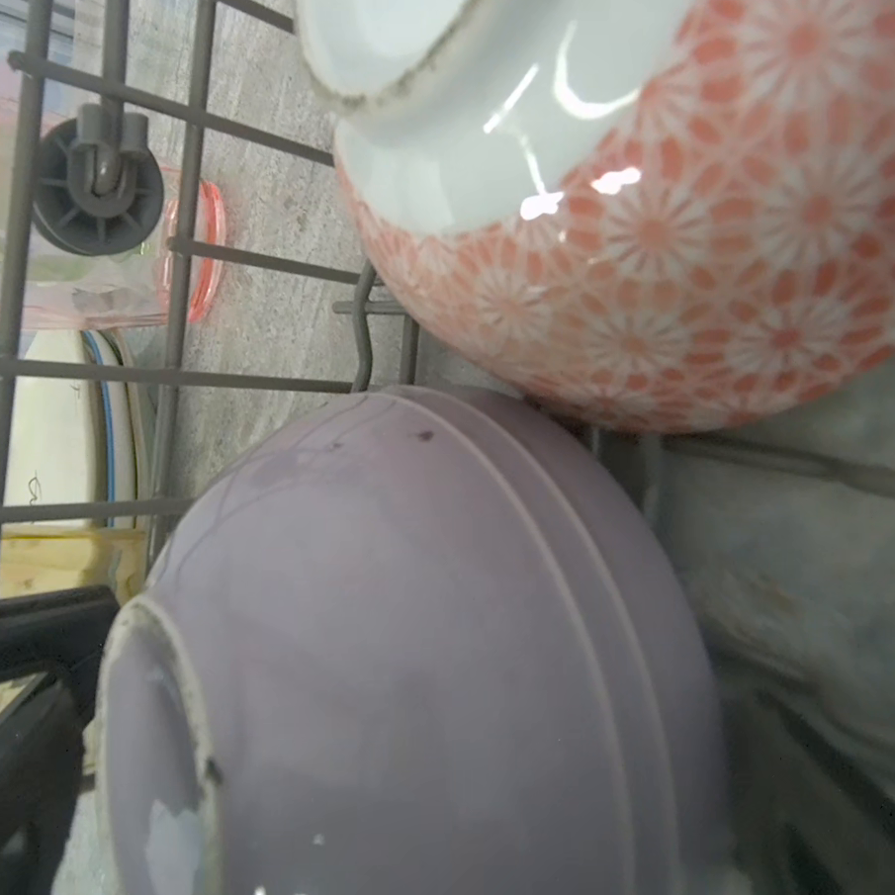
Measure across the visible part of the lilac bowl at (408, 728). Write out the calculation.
Actual size: about 8.5 cm
Edges: (103, 666), (708, 666)
Apparent size = 708 - 103 = 605 px
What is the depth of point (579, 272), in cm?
7.9
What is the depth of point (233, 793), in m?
0.074
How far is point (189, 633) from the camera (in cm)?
8.5
